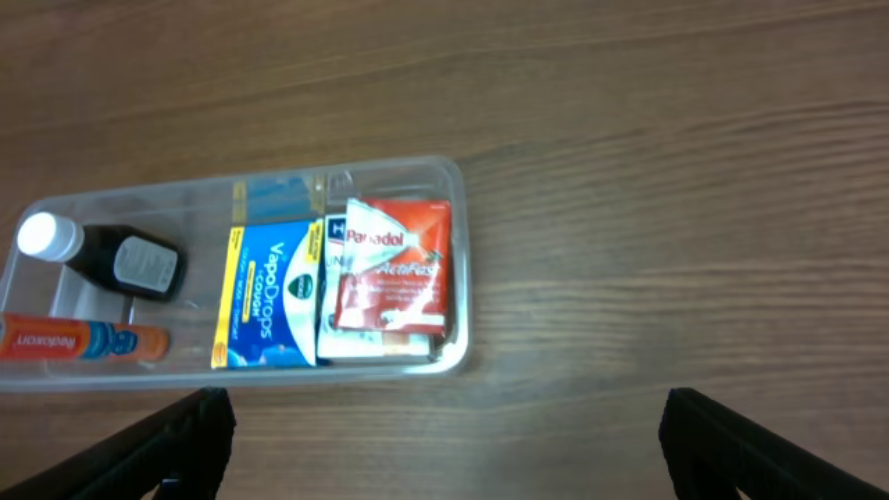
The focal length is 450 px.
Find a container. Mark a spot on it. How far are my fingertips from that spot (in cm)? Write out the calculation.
Where the fingertips would meet: pixel (439, 413), depth ≈ 9.5 cm
Container: pixel (189, 210), depth ≈ 34.6 cm
Ahead = object depth - fingertip depth = 34.6 - 9.5 = 25.1 cm
Right of the fingertips ≈ -19.4 cm
Down from the fingertips ≈ -6.4 cm
Straight-line distance = sqrt(ahead^2 + right^2 + down^2) = sqrt(25.1^2 + (-19.4)^2 + (-6.4)^2) = 32.4 cm
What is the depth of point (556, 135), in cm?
38.1
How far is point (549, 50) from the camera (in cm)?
40.6
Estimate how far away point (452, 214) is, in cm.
27.0
